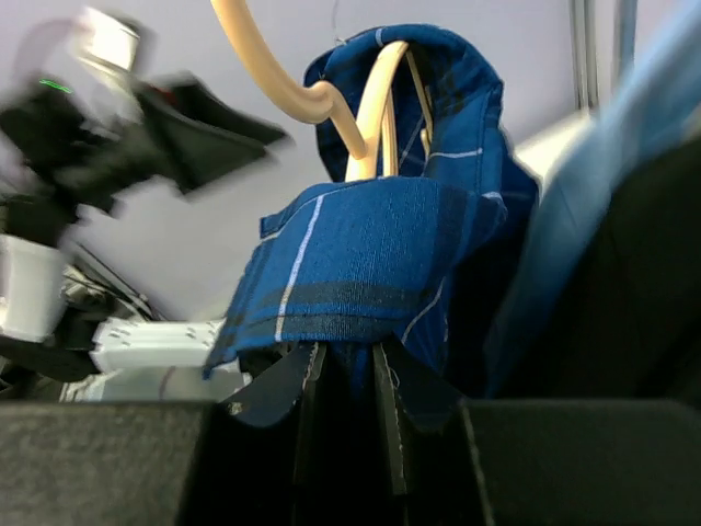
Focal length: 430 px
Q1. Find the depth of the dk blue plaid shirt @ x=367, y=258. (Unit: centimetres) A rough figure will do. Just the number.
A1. 12

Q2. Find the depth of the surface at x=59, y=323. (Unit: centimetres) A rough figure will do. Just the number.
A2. 58

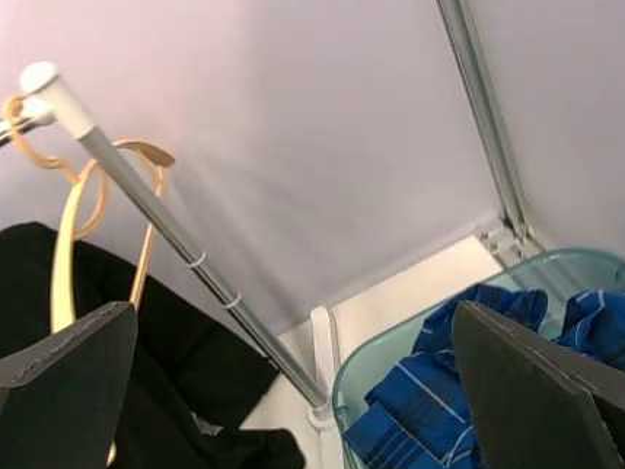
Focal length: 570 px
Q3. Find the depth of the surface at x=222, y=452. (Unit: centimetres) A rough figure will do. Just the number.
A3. 68

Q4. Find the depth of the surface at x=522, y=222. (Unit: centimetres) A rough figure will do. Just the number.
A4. 88

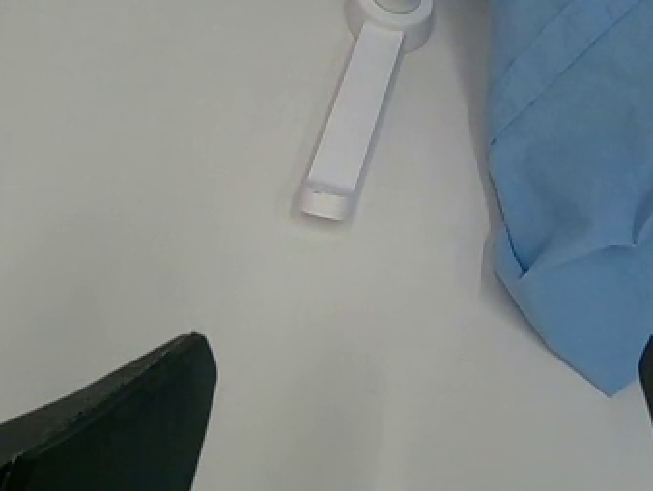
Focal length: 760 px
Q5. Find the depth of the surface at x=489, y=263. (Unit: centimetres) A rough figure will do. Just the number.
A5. 45

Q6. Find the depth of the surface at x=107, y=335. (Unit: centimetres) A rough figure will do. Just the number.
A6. 41

